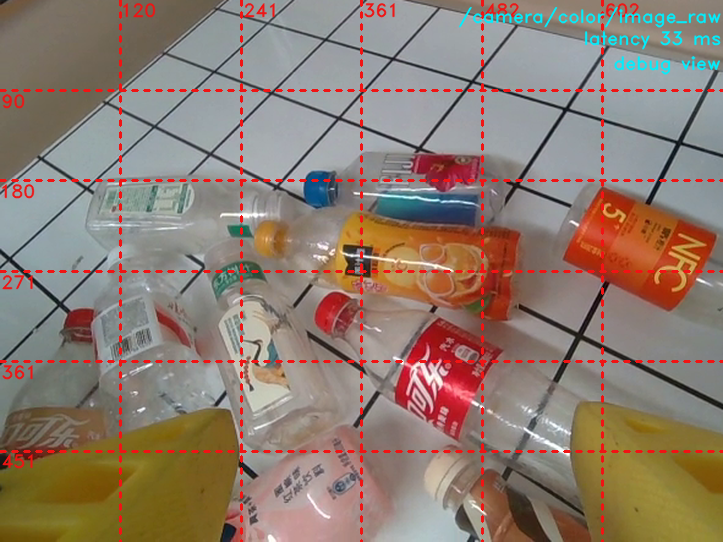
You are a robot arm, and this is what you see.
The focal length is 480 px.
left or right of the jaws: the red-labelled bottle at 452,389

right

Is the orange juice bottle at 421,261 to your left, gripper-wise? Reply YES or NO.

NO.

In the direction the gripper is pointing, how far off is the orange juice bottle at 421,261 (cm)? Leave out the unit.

22.0

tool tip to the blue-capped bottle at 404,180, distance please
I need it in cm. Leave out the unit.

29.1

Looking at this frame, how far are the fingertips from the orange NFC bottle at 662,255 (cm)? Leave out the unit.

26.4

